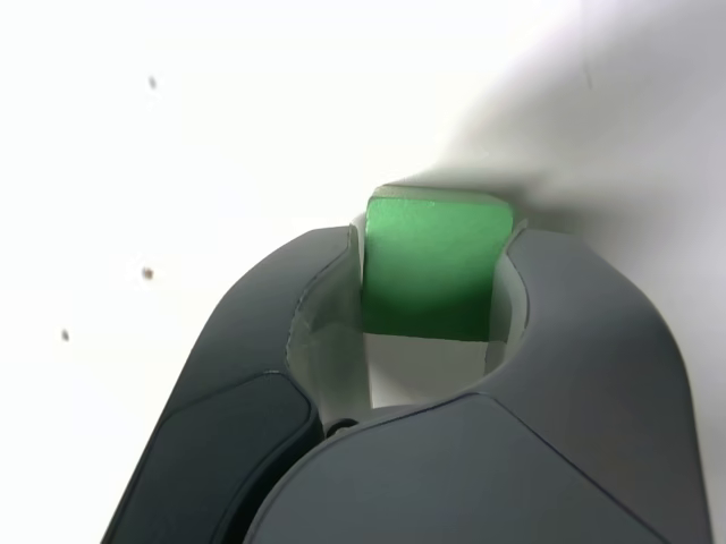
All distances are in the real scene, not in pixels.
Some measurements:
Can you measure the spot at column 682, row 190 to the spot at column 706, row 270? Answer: 29mm.
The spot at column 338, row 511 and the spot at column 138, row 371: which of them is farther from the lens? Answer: The spot at column 138, row 371.
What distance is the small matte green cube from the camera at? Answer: 113mm.
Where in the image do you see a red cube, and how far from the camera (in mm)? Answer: I can't see the red cube here.
